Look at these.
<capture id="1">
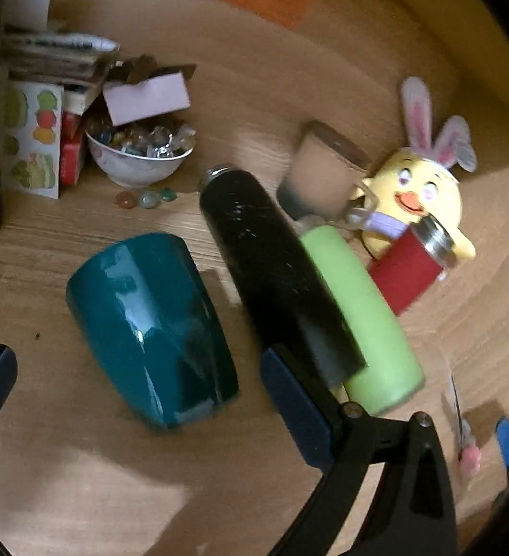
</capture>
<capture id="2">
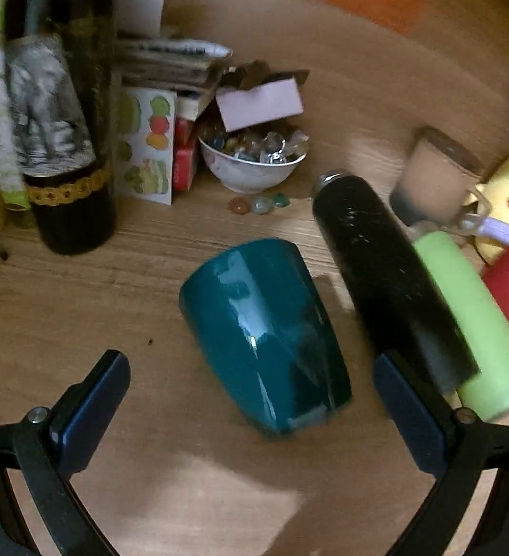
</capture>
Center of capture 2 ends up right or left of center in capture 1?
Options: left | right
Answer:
left
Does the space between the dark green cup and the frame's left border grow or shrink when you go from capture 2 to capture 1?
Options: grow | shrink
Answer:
shrink
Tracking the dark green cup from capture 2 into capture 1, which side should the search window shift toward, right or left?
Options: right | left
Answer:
left
